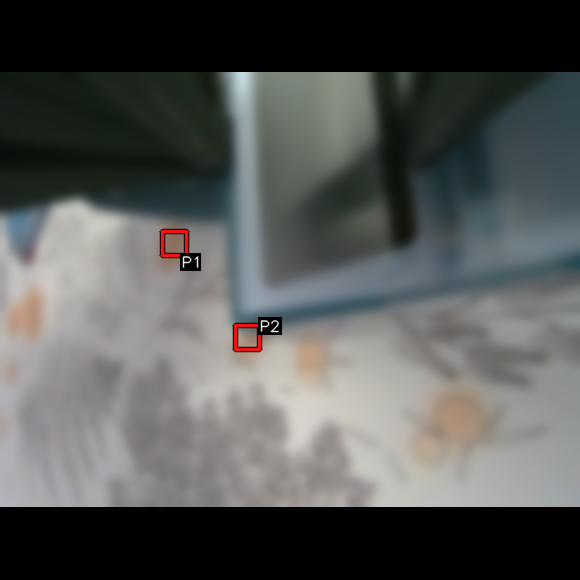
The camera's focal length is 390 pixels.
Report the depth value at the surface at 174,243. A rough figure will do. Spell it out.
Eighteen centimetres
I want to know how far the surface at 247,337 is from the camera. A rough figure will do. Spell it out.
Fourteen centimetres
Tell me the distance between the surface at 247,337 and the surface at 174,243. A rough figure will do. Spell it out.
Six centimetres
